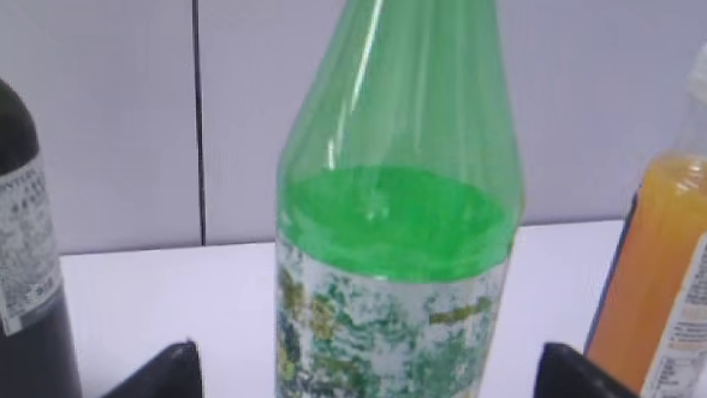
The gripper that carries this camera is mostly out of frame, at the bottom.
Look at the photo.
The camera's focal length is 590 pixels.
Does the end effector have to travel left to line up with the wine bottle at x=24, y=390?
Yes.
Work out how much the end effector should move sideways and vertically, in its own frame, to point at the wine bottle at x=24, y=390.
Left by 12.1 cm, then down by 5.6 cm.
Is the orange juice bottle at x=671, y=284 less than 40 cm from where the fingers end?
Yes.
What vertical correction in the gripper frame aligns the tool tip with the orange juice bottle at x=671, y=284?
Down by 3.4 cm.
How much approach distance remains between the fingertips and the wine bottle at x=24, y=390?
7.6 cm.
